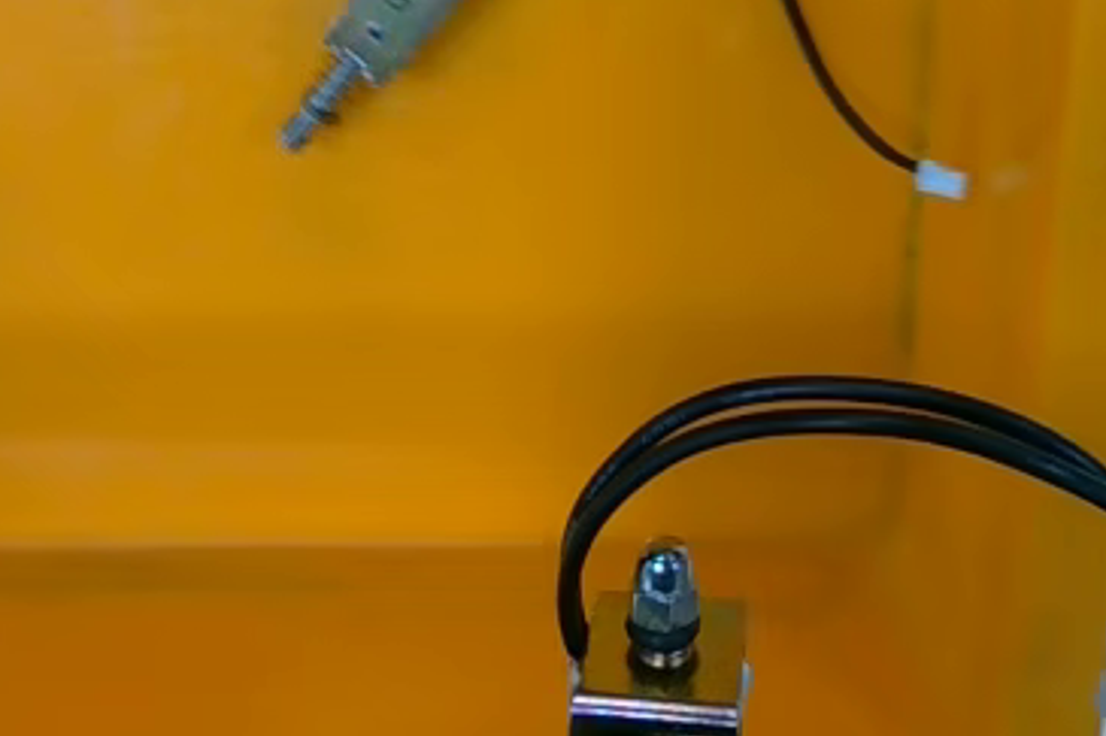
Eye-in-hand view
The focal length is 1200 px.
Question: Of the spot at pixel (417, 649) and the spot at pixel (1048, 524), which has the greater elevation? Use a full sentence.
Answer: Of the spot at pixel (417, 649) and the spot at pixel (1048, 524), the spot at pixel (1048, 524) is higher.

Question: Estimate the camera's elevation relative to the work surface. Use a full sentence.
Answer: The lens's height over the work surface is 224 millimeters.

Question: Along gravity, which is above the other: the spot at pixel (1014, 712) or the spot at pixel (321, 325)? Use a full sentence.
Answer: Of the spot at pixel (1014, 712) and the spot at pixel (321, 325), the spot at pixel (1014, 712) is higher.

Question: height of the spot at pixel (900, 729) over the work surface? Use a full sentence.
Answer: The spot at pixel (900, 729) is 52 millimeters above the work surface.

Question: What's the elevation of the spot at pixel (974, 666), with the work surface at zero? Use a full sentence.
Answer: The spot at pixel (974, 666) is 51 millimeters above the work surface.

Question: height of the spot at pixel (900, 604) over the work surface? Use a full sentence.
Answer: Relative to the work surface, the height of the spot at pixel (900, 604) is 18 millimeters.

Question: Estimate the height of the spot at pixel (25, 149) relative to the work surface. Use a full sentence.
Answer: The spot at pixel (25, 149) is 0 millimeters above the work surface.

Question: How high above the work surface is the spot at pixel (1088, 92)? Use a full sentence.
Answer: Measured up from the work surface, the spot at pixel (1088, 92) is at 64 millimeters.

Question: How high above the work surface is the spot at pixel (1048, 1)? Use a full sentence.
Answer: Relative to the work surface, the height of the spot at pixel (1048, 1) is 55 millimeters.

